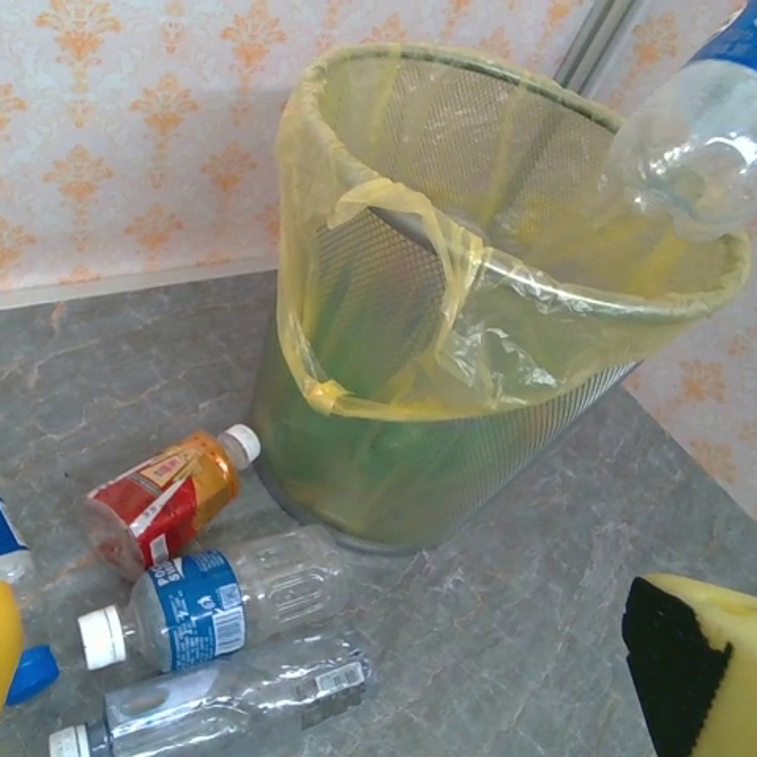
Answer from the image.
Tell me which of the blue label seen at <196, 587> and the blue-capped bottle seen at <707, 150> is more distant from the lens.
Of the blue label seen at <196, 587> and the blue-capped bottle seen at <707, 150>, the more remote from the camera is the blue label.
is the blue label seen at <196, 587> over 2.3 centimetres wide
Yes
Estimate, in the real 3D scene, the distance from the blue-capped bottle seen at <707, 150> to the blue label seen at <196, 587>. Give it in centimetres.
The blue-capped bottle seen at <707, 150> and the blue label seen at <196, 587> are 32.3 centimetres apart.
